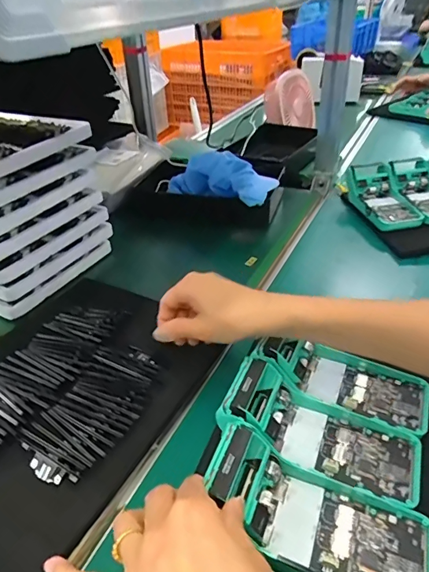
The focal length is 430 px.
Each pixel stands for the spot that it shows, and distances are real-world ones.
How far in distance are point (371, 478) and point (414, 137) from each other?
1.194 metres

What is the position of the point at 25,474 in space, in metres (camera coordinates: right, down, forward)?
(-0.157, 0.157, 0.354)

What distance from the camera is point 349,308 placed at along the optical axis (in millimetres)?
370

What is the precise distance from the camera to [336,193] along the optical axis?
0.887 meters

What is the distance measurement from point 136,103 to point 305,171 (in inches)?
16.98

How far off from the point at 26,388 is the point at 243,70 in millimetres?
2413

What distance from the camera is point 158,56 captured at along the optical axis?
8.076 feet

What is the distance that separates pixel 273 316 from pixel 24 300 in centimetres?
35.9

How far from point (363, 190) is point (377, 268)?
19.0 centimetres

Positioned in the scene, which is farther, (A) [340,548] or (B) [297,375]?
(B) [297,375]

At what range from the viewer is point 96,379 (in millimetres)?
430

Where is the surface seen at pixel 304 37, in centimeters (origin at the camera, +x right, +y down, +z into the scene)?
(47.2, -130.7, 223.5)

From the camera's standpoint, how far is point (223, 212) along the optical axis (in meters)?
0.747

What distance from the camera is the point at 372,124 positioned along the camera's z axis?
136.6 cm

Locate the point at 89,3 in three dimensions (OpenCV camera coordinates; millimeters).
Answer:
(-71, -161, 242)

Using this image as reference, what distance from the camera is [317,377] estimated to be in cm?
45.2

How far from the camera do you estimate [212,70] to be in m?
2.545

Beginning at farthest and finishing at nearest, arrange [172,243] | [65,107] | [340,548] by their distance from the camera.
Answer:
[65,107] > [172,243] > [340,548]

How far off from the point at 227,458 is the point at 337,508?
103 millimetres

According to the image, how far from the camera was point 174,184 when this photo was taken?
77.0 centimetres

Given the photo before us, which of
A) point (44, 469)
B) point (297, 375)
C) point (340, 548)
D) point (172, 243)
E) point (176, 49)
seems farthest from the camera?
point (176, 49)

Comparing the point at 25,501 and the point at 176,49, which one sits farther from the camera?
the point at 176,49
